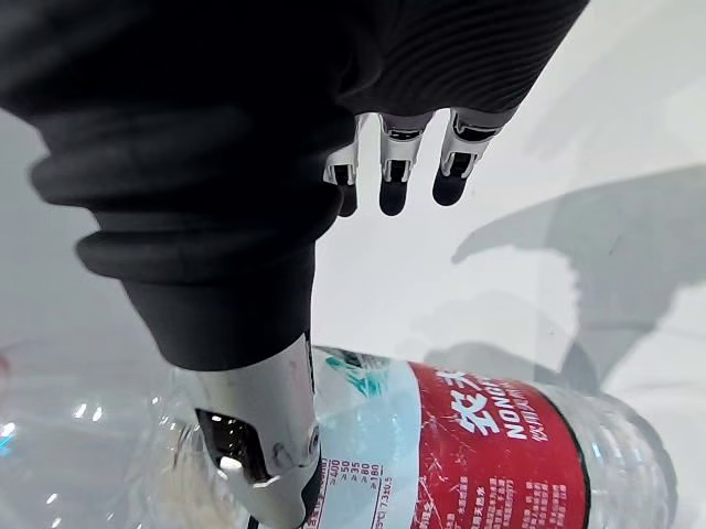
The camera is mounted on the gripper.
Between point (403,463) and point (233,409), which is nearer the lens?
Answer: Point (233,409).
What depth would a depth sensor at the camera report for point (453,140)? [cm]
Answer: 13.4 centimeters.
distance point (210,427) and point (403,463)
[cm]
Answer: 5.6 centimeters.
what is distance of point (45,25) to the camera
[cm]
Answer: 3.6 centimeters.
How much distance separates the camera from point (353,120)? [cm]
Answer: 6.3 centimeters.
